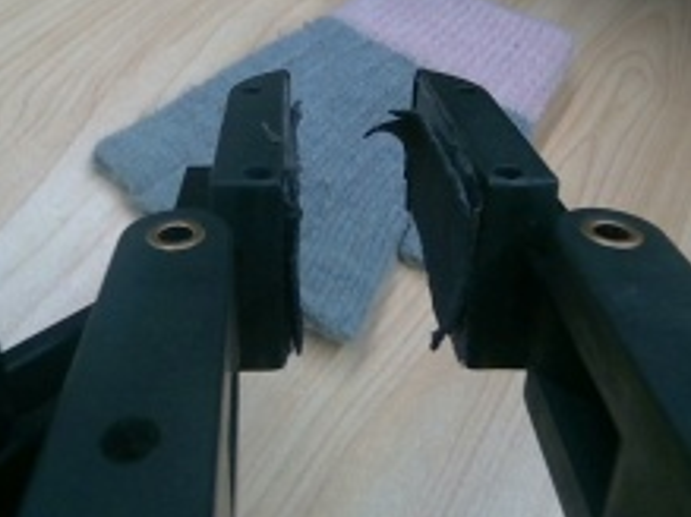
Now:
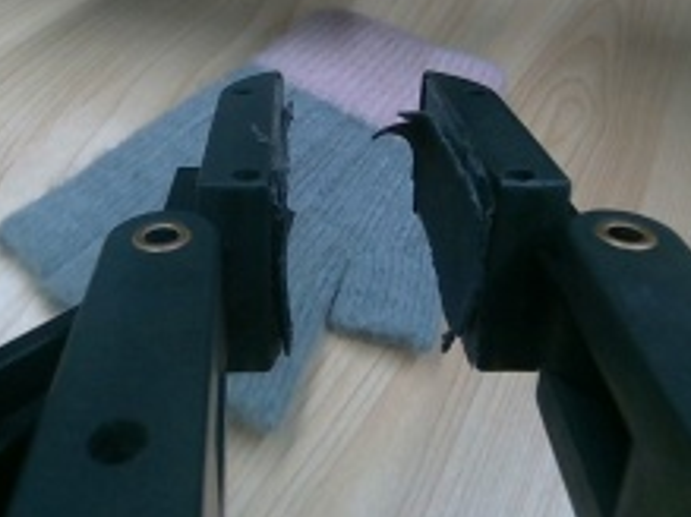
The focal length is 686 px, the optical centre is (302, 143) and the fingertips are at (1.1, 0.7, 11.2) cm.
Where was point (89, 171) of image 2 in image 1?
[178, 103]
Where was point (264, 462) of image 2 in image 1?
[338, 372]
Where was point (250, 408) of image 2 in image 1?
[330, 318]
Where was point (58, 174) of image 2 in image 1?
[148, 105]
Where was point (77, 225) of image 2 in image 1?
[167, 149]
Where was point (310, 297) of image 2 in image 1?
[382, 231]
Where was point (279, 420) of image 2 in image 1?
[355, 333]
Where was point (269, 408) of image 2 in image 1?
[347, 320]
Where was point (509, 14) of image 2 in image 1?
out of view
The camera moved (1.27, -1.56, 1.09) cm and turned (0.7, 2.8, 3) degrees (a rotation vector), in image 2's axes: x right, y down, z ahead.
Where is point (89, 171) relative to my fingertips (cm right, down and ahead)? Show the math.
Same point in image 1: (178, 103)
Lens distortion: small
Without the rotation = (178, 103) rotated by (-0.7, -2.8, -3) degrees = (141, 119)
Parallax in x = 141 - 89 = 52 px
Pixels from centre = 141 - 302 = -161 px
Depth = (focal length × move right - pixels from centre × move ahead) / parallax = (686 × 1.27 - (-161) × 1.09) / 52 = (871.22 - (-175.49)) / 52 = 1046.71 / 52 = 20.1 cm
Right of the camera = (x - centre x) × depth / focal length = (89 - 302) × 20.1 / 686 = -6.2 cm
Down from the camera = (y - centre y) × depth / focal length = (171 - 143) × 20.1 / 686 = 0.8 cm
Offset = (right, down, depth) - fingertips = (-6.2, 0.8, 20.1) - (1.1, 0.7, 11.2) = (-7.3, 0.1, 8.9) cm
Would the fingertips close on that exact spot? no
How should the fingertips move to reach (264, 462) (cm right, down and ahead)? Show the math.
Same point in image 1: (338, 372)
Lens distortion: small
Without the rotation = (338, 372) rotated by (-0.7, -2.8, -3) degrees = (317, 380)
Parallax in y = 380 - 462 = -82 px
Pixels from centre = 380 - 143 = 237 px
Depth = (focal length × move down - pixels from centre × move ahead) / parallax = (686 × (-1.56) - 237 × 1.09) / (-82) = (-1070.16 - 258.33) / (-82) = -1328.49 / (-82) = 16.2 cm
Right of the camera = (x - centre x) × depth / focal length = (264 - 302) × 16.2 / 686 = -0.9 cm
Down from the camera = (y - centre y) × depth / focal length = (462 - 143) × 16.2 / 686 = 7.5 cm
Offset = (right, down, depth) - fingertips = (-0.9, 7.5, 16.2) - (1.1, 0.7, 11.2) = (-2.0, 6.8, 5.0) cm
Would the fingertips close on that exact spot? no
